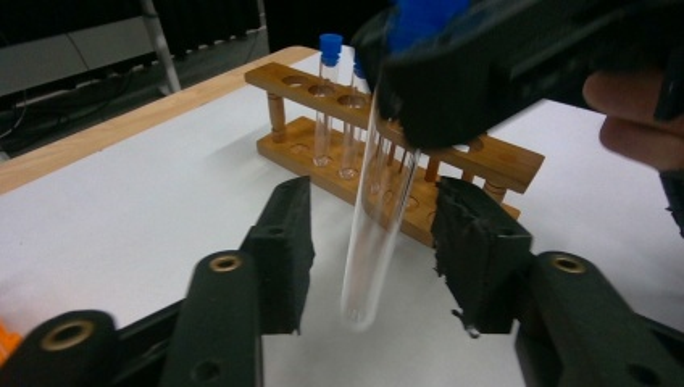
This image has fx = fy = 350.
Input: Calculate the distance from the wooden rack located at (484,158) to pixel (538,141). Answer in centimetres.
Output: The real-world distance between the wooden rack located at (484,158) and pixel (538,141) is approximately 21.5 cm.
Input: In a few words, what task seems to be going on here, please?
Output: Handling a test tube with grippers
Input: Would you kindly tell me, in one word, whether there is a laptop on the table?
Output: No
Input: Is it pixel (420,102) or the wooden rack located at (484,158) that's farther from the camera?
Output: Checking pixel (420,102) against the wooden rack located at (484,158), the farther from the camera turns out to be the wooden rack located at (484,158).
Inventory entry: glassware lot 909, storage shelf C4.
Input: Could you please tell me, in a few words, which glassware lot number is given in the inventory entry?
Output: Lot 909
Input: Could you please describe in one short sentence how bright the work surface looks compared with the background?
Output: The work surface is brightly lit, while the background is dark.
